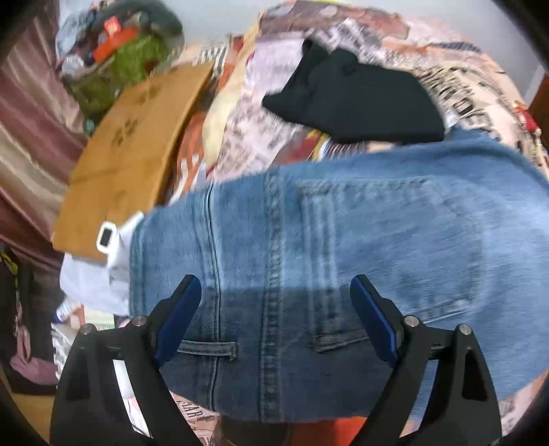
> Give me the depth of the spot at (209, 193). Report lengths in centimeters. Answer in a sentence.
From where the picture was taken, the spot at (209, 193) is about 17.1 centimetres away.
> Do you see a wooden board anywhere?
Yes
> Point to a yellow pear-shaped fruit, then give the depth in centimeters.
I can't find the yellow pear-shaped fruit in this picture.
> quick check: the spot at (186, 278) or the printed quilt seen at (261, 137) closer to cam? Answer in a sentence.
Of the spot at (186, 278) and the printed quilt seen at (261, 137), the lower depth value goes to the spot at (186, 278).
> How far does the spot at (164, 75) lie from the point of view of this shot in centimeters? Answer in a sentence.
By my estimate, the spot at (164, 75) is 42.8 centimetres from the camera.
> How far is the jeans seen at (343, 240) from me, looking through this camera in centimeters? Answer in a sentence.
The distance from the camera to the jeans seen at (343, 240) comes out to 14.5 centimetres.
